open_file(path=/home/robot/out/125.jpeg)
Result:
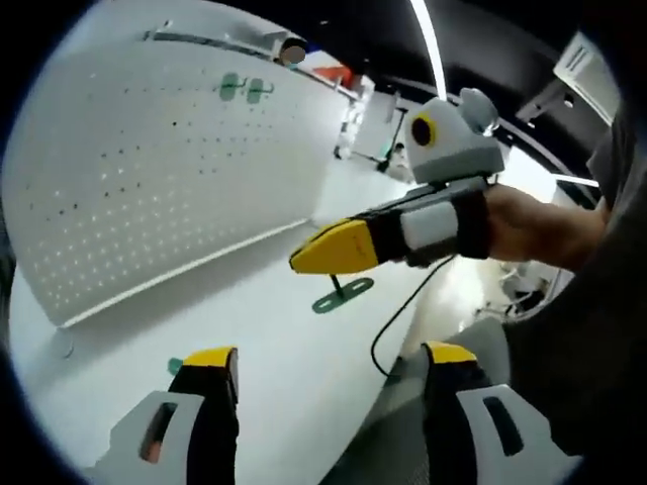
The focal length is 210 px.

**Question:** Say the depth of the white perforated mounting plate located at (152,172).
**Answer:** approximately 8.1 in

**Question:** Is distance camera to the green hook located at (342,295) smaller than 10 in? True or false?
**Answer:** true

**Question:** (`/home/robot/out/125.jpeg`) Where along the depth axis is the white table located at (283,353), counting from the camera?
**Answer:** approximately 10.9 in

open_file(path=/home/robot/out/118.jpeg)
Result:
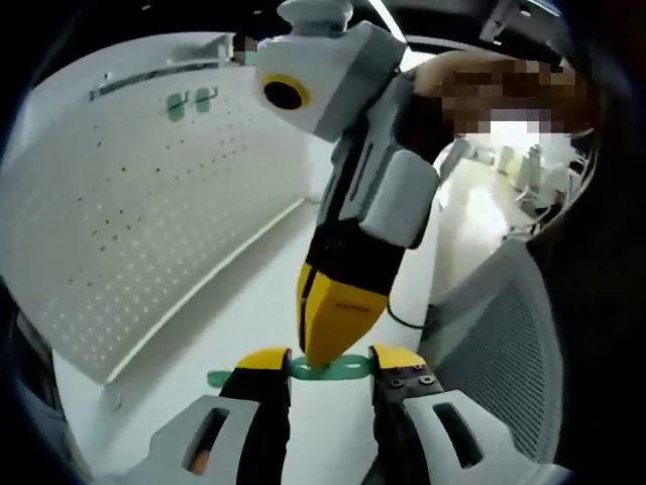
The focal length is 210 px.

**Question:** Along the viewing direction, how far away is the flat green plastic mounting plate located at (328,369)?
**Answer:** approximately 3.8 in

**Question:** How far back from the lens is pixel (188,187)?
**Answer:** approximately 11.3 in

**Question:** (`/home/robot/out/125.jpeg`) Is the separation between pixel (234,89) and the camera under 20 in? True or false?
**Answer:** true

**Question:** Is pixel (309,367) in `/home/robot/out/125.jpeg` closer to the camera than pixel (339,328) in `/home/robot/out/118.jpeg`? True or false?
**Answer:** false

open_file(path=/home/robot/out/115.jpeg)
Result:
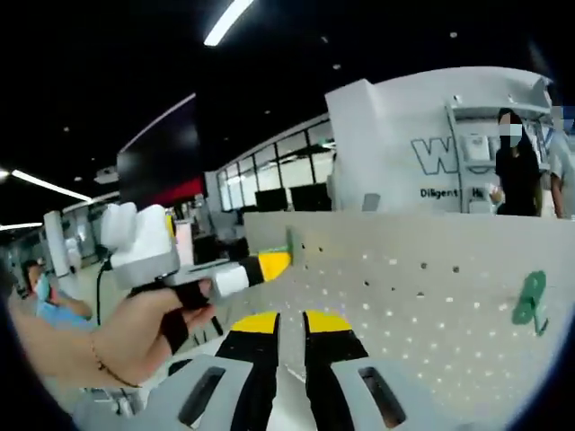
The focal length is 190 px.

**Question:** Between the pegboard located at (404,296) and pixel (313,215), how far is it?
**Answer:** approximately 4.6 in

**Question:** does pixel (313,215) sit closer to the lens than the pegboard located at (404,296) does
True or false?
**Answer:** false

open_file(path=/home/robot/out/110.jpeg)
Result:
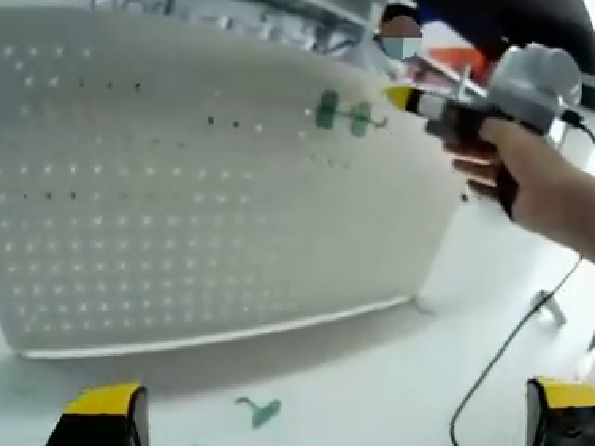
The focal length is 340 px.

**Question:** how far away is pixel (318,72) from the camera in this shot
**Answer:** approximately 13.2 in

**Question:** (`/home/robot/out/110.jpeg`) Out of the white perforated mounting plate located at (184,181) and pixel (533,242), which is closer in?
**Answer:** the white perforated mounting plate located at (184,181)

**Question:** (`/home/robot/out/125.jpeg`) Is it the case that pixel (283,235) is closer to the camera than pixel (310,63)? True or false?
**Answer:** true

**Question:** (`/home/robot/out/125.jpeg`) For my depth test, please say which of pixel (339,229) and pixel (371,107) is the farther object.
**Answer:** pixel (371,107)

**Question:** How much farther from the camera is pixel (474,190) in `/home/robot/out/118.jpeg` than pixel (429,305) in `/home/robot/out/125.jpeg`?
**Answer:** 35.0 in

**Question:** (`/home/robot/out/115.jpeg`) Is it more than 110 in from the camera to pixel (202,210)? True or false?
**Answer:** true

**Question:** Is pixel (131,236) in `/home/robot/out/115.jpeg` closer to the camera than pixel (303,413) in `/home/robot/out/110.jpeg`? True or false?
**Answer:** true

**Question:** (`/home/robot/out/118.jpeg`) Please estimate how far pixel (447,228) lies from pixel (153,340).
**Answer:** approximately 87.2 in

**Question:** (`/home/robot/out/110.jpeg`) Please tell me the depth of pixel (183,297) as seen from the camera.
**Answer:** approximately 14.9 in

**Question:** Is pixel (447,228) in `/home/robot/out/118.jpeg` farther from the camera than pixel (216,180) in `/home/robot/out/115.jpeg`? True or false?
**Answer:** false

